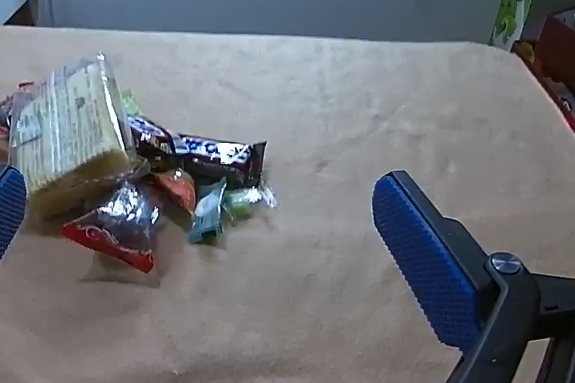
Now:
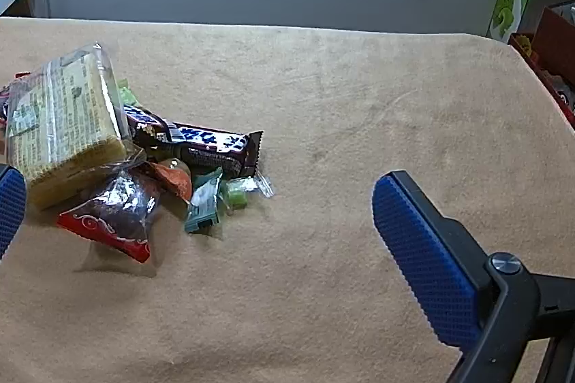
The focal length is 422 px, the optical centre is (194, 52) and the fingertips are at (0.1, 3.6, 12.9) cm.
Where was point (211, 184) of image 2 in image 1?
[215, 194]
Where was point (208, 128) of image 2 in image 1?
[211, 139]
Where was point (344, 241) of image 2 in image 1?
[348, 250]
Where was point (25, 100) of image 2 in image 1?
[28, 110]
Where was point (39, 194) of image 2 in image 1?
[42, 204]
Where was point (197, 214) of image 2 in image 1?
[200, 225]
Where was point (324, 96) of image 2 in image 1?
[328, 105]
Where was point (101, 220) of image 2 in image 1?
[104, 230]
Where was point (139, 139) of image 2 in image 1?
[142, 150]
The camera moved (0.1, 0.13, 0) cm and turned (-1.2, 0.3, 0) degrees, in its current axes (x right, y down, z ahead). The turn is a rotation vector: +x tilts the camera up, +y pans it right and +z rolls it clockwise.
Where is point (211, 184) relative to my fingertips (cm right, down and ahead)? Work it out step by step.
Match in image 1: (215, 194)
Lens distortion: small
With the camera's turn undone = (215, 194) rotated by (1.2, -0.3, 0) degrees = (213, 184)
Disparity in x = 213 - 211 = 2 px, too small to triangulate
Estimated depth ≈ 27.0 cm
Right of the camera ≈ 1.1 cm
Down from the camera ≈ 8.8 cm
From the fingertips = (right, down, depth) - fingertips = (1.1, 8.8, 27.0) - (0.1, 3.6, 12.9) = (1.0, 5.2, 14.1) cm
Would closing now pinch that exact spot? no
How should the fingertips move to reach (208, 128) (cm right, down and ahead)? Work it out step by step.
Match in image 1: (211, 139)
Lens distortion: small
With the camera's turn undone = (211, 139) rotated by (1.2, -0.3, 0) degrees = (209, 130)
Disparity in y = 130 - 128 = 2 px, too small to triangulate
Estimated depth ≈ 30.9 cm
Right of the camera = (x - centre x) · depth / focal length = (208 - 194) · 30.9 / 422 = 1.0 cm
Down from the camera = (y - centre y) · depth / focal length = (128 - 52) · 30.9 / 422 = 5.6 cm
From the fingertips = (right, down, depth) - fingertips = (1.0, 5.6, 30.9) - (0.1, 3.6, 12.9) = (0.9, 2.0, 18.0) cm
Would closing now pinch that exact spot? no
